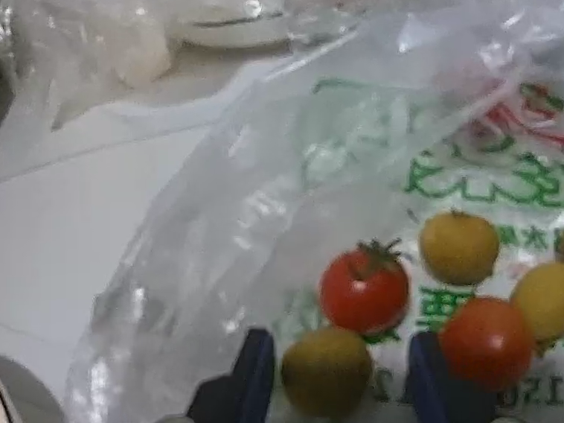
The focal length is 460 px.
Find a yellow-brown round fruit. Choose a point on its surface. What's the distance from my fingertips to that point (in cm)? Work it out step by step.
Where the fingertips would meet: pixel (337, 349), depth ≈ 13.1 cm
Yellow-brown round fruit: pixel (460, 245), depth ≈ 14.3 cm
Forward = object depth - fingertip depth = 14.3 - 13.1 = 1.2 cm
Right of the fingertips ≈ 3.9 cm
Down from the fingertips ≈ -3.0 cm
Total distance = sqrt(forward^2 + right^2 + down^2) = sqrt(1.2^2 + 3.9^2 + (-3.0)^2) = 5.1 cm
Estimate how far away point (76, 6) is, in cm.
22.2
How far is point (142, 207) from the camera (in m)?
0.209
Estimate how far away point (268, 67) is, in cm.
28.8
